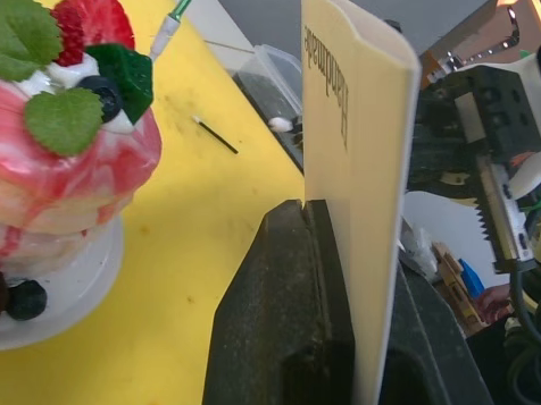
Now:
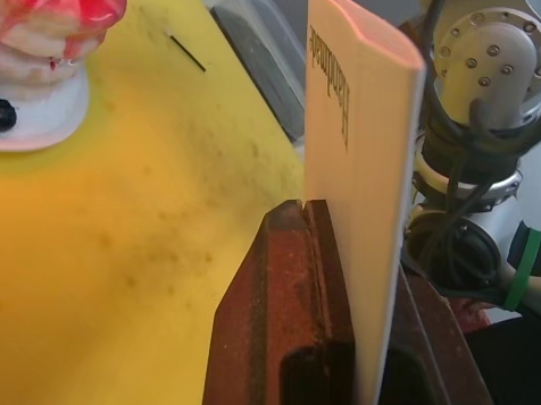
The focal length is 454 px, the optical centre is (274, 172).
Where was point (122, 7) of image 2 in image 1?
[157, 153]
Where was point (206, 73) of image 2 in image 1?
[238, 154]
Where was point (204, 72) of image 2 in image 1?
[236, 154]
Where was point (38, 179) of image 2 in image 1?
[75, 357]
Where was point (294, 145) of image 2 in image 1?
hidden
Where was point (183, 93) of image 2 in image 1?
[218, 187]
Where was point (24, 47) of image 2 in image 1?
[52, 228]
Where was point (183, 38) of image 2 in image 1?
[211, 120]
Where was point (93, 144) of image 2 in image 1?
[132, 288]
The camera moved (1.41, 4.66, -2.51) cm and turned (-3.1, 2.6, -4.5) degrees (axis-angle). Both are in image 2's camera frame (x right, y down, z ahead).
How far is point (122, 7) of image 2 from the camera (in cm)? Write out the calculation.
Same point in image 1: (157, 153)
Lens distortion: small
Without the rotation = (157, 153) rotated by (3.1, -2.6, 4.5) degrees = (137, 118)
Parallax in y = 118 - 7 = 111 px
Pixels from centre = 118 - 172 = -54 px
Depth = (focal length · move down - pixels from centre · move ahead) / parallax = (454 · 4.66 - (-54) · (-2.51)) / 111 = (2115.64 - 135.54) / 111 = 1980.1 / 111 = 17.8 cm
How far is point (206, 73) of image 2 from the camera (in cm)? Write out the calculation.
Same point in image 1: (238, 154)
Lens distortion: small
Without the rotation = (238, 154) rotated by (3.1, -2.6, 4.5) degrees = (220, 126)
Parallax in y = 126 - 73 = 53 px
Pixels from centre = 126 - 172 = -46 px
Depth = (focal length · move down - pixels from centre · move ahead) / parallax = (454 · 4.66 - (-46) · (-2.51)) / 53 = (2115.64 - 115.46) / 53 = 2000.18 / 53 = 37.7 cm
